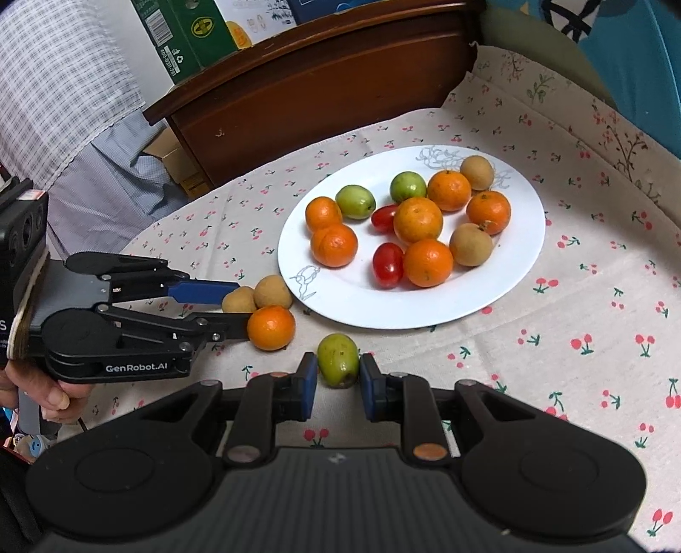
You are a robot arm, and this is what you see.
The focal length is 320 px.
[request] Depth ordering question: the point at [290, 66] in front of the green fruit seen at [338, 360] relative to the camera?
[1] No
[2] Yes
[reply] [1]
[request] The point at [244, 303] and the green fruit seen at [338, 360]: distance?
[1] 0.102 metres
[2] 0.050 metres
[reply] [1]
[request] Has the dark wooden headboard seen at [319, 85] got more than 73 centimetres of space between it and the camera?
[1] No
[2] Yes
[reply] [1]
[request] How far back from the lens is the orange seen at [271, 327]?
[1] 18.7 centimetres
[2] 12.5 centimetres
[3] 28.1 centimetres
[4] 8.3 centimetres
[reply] [1]
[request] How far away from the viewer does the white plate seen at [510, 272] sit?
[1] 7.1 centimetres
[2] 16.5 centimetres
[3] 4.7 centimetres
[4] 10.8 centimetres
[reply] [2]
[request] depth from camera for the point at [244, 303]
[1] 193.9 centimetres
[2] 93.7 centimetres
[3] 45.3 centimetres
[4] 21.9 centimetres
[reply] [4]
